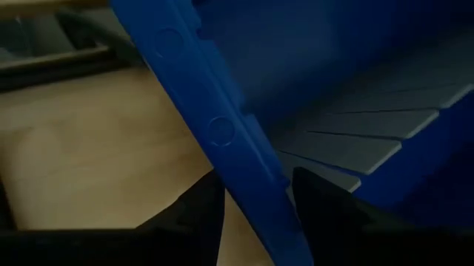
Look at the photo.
[INFO] fingertip distance (the grey divider at (346, 181)): 0.04 m
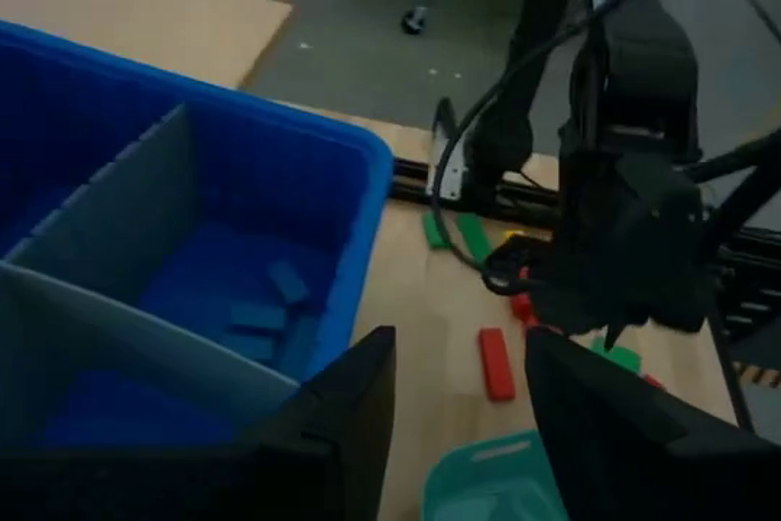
[INFO] fingertip distance (the grey divider at (42, 330)): 0.44 m
